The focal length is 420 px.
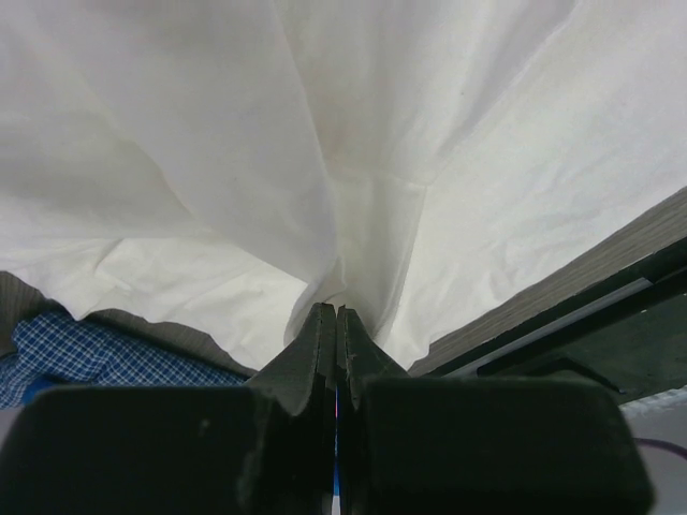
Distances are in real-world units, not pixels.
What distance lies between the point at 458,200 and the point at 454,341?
5.34 inches

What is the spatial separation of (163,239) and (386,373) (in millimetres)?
182

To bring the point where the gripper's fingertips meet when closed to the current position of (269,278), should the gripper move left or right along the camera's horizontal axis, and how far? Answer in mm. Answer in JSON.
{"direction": "left", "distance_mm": 40}

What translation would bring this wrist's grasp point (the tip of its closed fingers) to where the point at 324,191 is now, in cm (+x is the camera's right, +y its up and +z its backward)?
(-0.5, 4.8, -3.5)

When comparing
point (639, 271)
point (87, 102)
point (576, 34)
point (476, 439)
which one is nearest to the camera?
point (476, 439)

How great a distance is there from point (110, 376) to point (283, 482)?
0.309m

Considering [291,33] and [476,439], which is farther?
[291,33]

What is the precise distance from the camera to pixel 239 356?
0.305 metres

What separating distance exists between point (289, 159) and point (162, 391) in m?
0.158

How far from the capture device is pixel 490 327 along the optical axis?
0.911 feet

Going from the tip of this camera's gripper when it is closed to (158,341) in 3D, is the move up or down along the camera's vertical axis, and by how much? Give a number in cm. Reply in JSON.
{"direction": "down", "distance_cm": 4.7}

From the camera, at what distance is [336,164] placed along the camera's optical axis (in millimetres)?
187

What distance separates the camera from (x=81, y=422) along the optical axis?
32mm

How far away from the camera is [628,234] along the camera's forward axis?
207 millimetres

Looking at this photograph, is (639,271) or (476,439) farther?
(639,271)

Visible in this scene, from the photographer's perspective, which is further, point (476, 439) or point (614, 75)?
point (614, 75)

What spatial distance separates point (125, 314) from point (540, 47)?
0.993 ft

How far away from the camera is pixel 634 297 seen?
0.255 m

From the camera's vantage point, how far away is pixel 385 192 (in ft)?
0.609

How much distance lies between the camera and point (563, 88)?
0.492ft

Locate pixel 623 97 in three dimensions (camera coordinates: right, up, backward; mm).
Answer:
(100, 59, -150)

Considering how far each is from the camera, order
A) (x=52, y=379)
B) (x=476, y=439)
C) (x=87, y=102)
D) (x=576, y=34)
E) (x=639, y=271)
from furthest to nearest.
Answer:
(x=52, y=379), (x=639, y=271), (x=87, y=102), (x=576, y=34), (x=476, y=439)

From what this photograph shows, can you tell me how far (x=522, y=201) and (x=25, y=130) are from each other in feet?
0.708

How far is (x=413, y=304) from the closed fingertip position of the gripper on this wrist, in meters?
0.116

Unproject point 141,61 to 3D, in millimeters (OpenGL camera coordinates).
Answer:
(-74, 73, -153)

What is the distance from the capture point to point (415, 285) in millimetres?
242

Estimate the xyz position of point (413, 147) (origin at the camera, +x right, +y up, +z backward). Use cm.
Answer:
(2.8, 4.6, -17.2)
